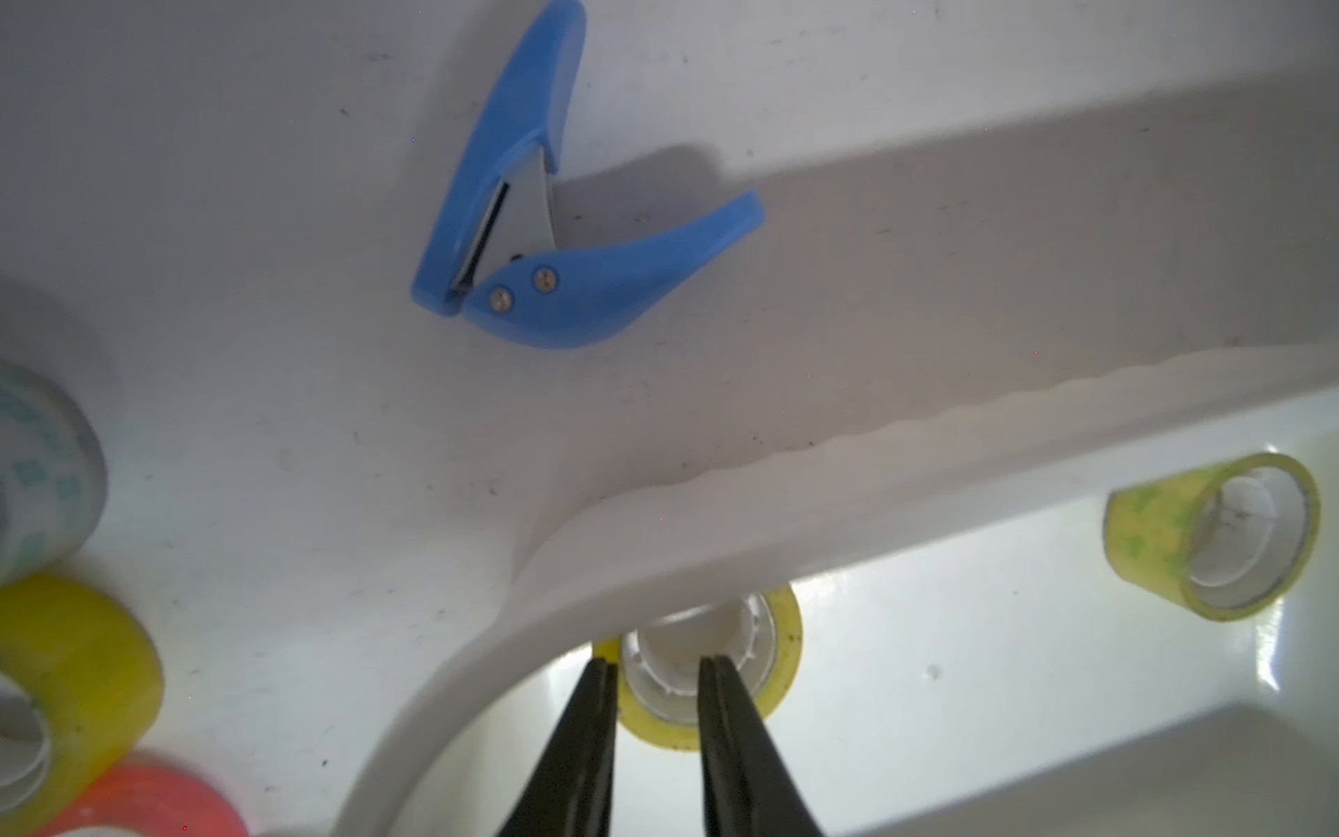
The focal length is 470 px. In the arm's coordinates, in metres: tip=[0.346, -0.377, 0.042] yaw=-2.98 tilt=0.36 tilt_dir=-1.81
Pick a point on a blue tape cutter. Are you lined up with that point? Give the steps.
Blue tape cutter: at (579, 290)
Spot straight below the gripper: (648, 602)
Error right in the picture ≈ -0.016 m
Error up in the picture ≈ 0.072 m
Picture right, in the arm's axes = (cos(yaw), sin(yaw)) = (cos(-2.98), sin(-2.98)) = (-0.987, -0.161)
Picture up, in the arm's axes = (-sin(yaw), cos(yaw)) = (0.161, -0.987)
Move = error right * picture right + error up * picture up = -0.016 * (-0.987, -0.161) + 0.072 * (0.161, -0.987) = (0.027, -0.068) m
Target = tip + move = (0.346, -0.377) + (0.027, -0.068) = (0.373, -0.445) m
Length of the move = sqrt(0.027^2 + (-0.068)^2) = 0.073 m
Lined up (within 0.02 m)? 0.073 >= 0.02, so no
